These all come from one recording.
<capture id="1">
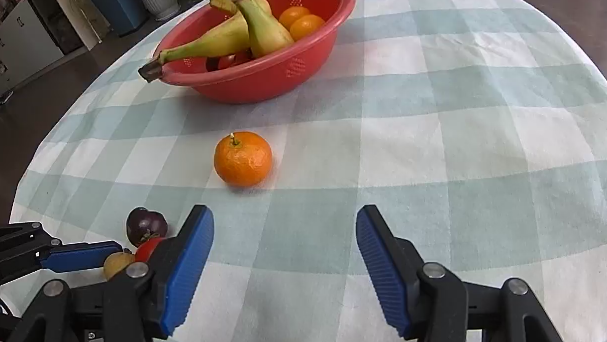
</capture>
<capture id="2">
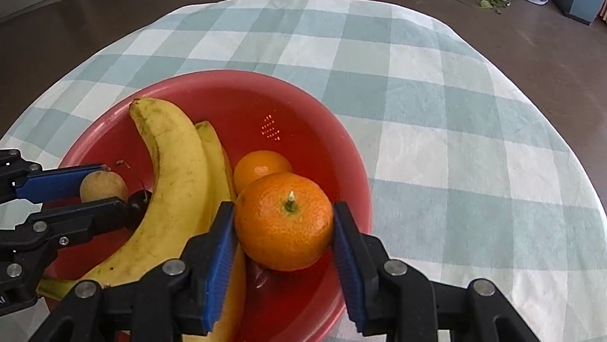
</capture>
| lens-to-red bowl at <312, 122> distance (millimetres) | 170 |
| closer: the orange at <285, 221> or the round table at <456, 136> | orange |
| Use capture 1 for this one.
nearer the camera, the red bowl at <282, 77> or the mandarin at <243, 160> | mandarin |
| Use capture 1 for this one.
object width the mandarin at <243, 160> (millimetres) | 38 |
